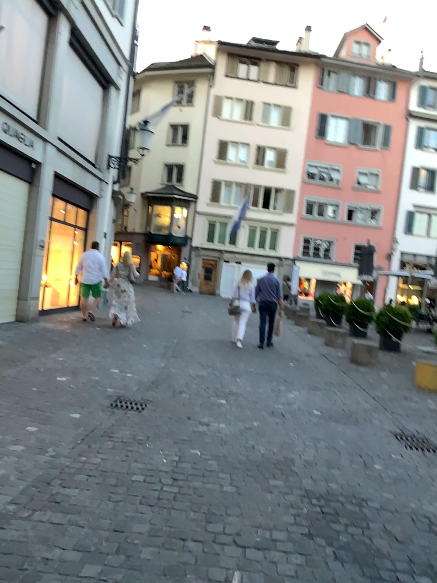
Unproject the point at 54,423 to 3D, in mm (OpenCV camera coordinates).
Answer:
(-1371, 1164, 4059)

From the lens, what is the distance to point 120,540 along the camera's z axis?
7.97 feet

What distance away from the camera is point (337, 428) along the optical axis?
492cm

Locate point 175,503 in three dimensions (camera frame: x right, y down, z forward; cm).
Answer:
(-25, 129, 285)

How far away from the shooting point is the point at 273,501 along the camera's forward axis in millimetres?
3027

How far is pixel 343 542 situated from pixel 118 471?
1484 mm

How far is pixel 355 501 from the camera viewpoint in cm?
320

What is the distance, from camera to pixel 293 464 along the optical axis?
3723mm

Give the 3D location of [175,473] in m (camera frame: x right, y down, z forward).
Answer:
(-0.29, 1.28, 3.28)

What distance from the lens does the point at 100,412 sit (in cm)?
452

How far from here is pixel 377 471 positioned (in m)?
3.86

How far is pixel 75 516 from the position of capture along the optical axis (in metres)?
2.60

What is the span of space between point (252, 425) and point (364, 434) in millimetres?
1185

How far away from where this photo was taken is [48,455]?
11.1ft
